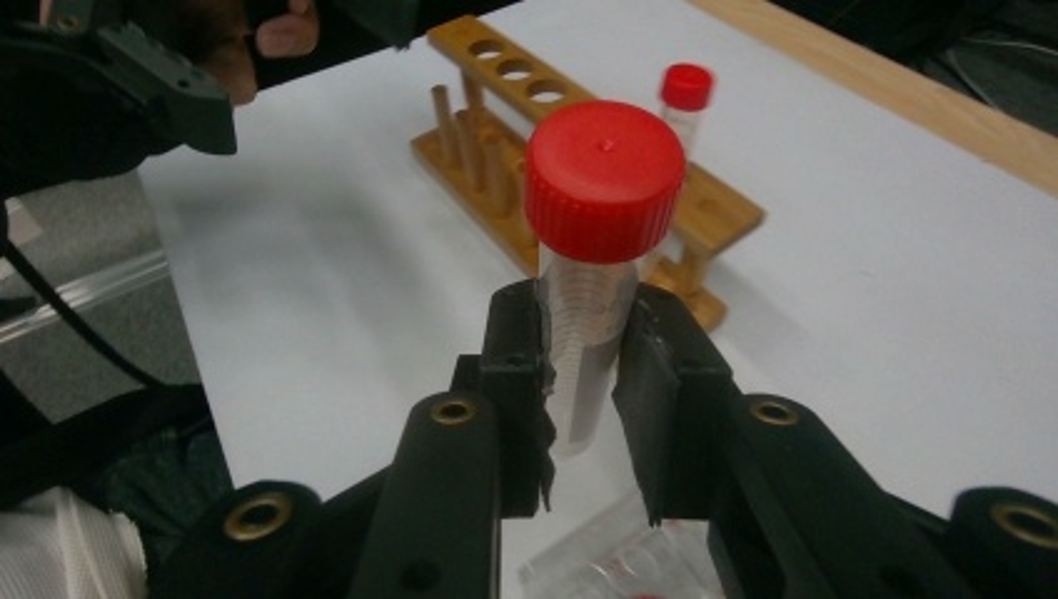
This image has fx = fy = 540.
In reality, the red cap at (689, 81) is 18 mm wide.
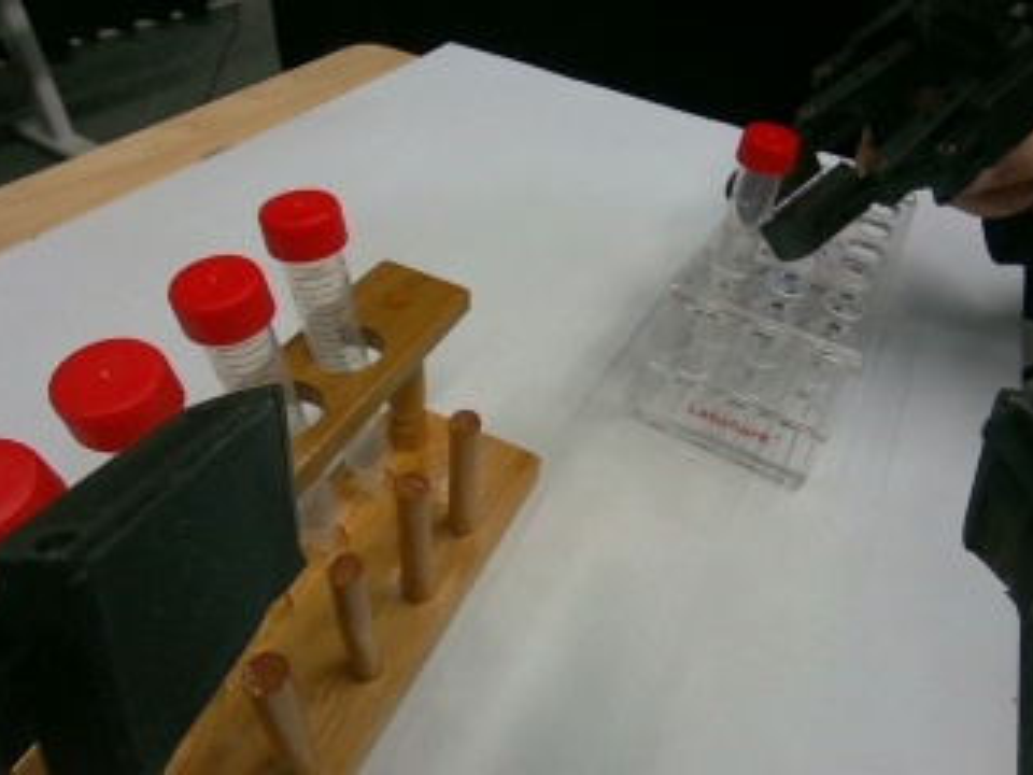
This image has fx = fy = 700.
In reality, the wide red screw cap at (221, 289) is 20 mm wide.
